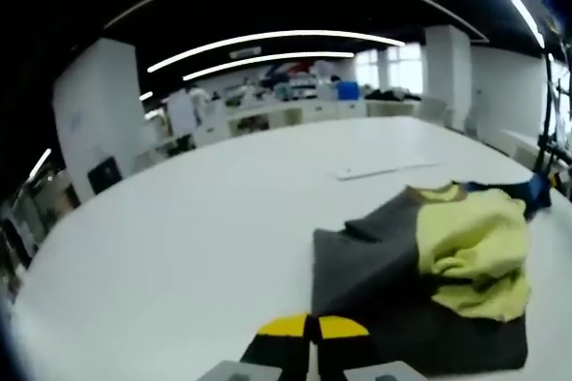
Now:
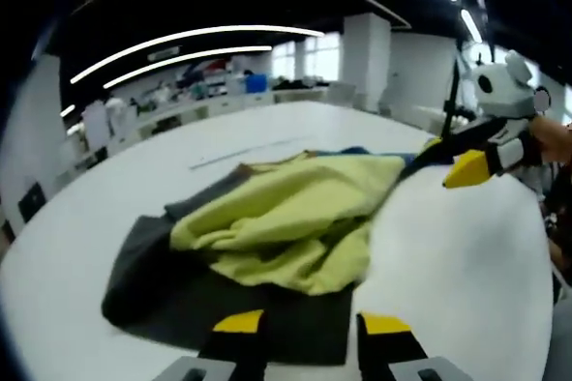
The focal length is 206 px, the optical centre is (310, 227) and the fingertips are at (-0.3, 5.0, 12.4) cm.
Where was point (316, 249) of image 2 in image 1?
[507, 284]
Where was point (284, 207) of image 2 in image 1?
[488, 242]
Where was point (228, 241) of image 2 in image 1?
[461, 270]
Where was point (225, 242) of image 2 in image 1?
[459, 270]
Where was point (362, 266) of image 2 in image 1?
[527, 297]
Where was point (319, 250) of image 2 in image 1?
[508, 285]
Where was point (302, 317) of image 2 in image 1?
[499, 339]
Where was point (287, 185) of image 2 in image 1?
[488, 221]
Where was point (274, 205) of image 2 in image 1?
[480, 238]
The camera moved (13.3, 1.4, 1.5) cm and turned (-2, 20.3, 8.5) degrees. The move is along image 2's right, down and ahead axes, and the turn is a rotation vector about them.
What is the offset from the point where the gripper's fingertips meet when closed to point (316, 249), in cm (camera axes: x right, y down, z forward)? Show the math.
Match in image 1: (507, 284)
Lens distortion: too large to triangulate
Depth by eye: about 15.9 cm
Right of the camera = (x - centre x) * depth / focal length = (316 - 310) * 15.9 / 206 = 0.5 cm
Down from the camera = (y - centre y) * depth / focal length = (249 - 227) * 15.9 / 206 = 1.7 cm
From the fingertips = (right, down, depth) - fingertips = (0.5, 1.7, 15.9) - (-0.3, 5.0, 12.4) = (0.8, -3.3, 3.5) cm
Between the fingers? no
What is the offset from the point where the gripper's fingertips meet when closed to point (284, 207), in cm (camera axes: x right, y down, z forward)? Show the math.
Match in image 1: (488, 242)
Lens distortion: too large to triangulate
Depth by eye: about 17.3 cm
Right of the camera = (x - centre x) * depth / focal length = (284 - 310) * 17.3 / 206 = -2.2 cm
Down from the camera = (y - centre y) * depth / focal length = (207 - 227) * 17.3 / 206 = -1.7 cm
From the fingertips = (right, down, depth) - fingertips = (-2.2, -1.7, 17.3) - (-0.3, 5.0, 12.4) = (-1.9, -6.7, 4.9) cm
Between the fingers? no
